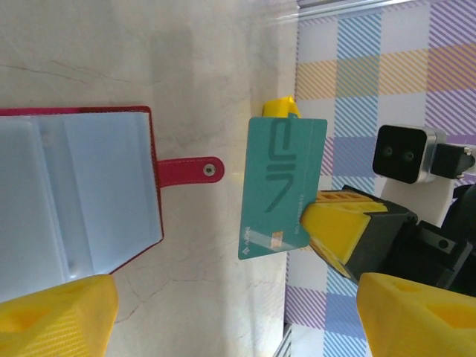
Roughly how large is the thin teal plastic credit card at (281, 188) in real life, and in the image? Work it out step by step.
Actual size: about 8.5 cm
Endpoints: (276, 252), (288, 116)
Apparent size = sqrt((288 - 276)^2 + (252 - 116)^2) = 137 px
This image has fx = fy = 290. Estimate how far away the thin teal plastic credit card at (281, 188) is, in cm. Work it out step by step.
Depth = focal length * actual size / apparent size = 290 * 8.5 / 137 = 18.0 cm
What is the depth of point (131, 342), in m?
0.210
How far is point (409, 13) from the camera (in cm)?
60.3
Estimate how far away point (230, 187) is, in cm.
35.1
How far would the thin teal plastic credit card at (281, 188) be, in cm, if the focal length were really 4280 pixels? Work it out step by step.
Depth = focal length * actual size / apparent size = 4280 * 8.5 / 137 = 265.5 cm
